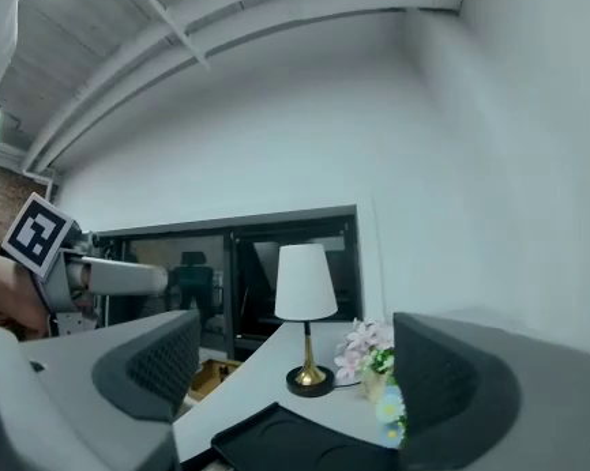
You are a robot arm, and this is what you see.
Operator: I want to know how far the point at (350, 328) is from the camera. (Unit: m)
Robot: 0.90 m
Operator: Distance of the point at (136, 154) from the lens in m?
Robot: 1.58 m
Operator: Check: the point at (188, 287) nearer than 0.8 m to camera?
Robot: no
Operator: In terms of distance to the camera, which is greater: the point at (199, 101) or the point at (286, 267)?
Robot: the point at (199, 101)
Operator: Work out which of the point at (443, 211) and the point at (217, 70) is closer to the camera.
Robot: the point at (443, 211)
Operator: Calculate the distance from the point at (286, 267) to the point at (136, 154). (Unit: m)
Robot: 2.03 m
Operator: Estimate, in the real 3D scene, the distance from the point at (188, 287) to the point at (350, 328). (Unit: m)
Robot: 1.47 m
